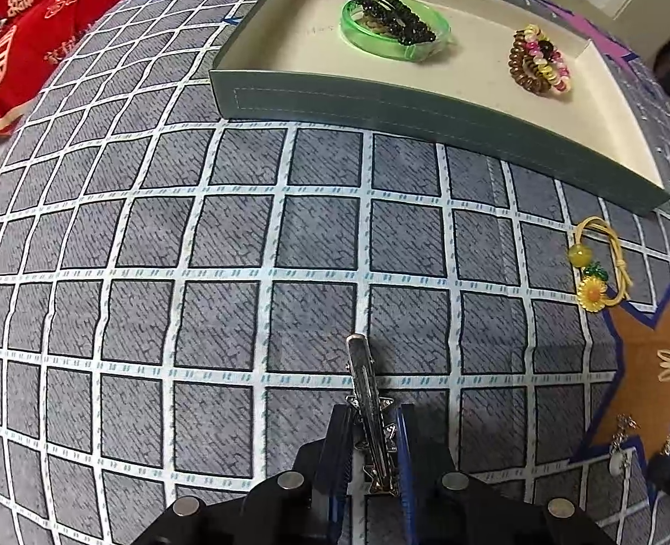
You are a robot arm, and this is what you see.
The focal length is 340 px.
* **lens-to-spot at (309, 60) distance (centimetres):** 19
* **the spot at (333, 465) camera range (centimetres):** 8
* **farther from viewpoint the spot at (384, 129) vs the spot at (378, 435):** spot at (384, 129)
